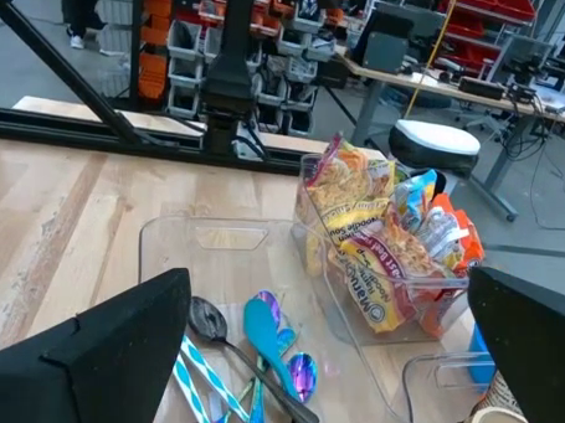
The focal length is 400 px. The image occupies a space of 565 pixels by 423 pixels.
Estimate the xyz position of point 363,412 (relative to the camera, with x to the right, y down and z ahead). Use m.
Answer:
(0.073, 0.183, 0.362)

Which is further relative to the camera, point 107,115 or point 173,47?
point 173,47

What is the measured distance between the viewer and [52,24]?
3700mm

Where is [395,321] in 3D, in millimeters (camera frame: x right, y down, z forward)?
(121, 119, 429)

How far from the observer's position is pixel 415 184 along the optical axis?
0.523 m

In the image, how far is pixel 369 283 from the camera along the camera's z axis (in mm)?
427

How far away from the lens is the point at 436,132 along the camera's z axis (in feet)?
6.866

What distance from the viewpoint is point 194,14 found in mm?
2481

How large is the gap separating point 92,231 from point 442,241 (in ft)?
1.357

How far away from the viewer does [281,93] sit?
92.53 inches

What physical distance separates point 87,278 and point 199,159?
0.317 m

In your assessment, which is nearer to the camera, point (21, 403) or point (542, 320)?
point (21, 403)

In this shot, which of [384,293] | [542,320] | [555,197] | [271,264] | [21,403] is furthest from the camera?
[555,197]

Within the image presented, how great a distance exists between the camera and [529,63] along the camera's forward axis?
2961 mm

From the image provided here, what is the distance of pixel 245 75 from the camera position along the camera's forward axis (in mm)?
636

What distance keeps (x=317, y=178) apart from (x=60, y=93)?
265.8 cm

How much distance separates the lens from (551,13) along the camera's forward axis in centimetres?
473.9

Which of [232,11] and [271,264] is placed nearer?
[271,264]

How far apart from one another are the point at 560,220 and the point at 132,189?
129.41 inches

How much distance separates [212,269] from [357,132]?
249.3 cm

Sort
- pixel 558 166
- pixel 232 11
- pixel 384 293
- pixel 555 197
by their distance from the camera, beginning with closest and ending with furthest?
pixel 384 293 → pixel 232 11 → pixel 555 197 → pixel 558 166

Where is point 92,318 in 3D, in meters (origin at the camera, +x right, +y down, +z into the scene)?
(-0.035, 0.020, 0.075)

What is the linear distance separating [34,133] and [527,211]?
321.1cm
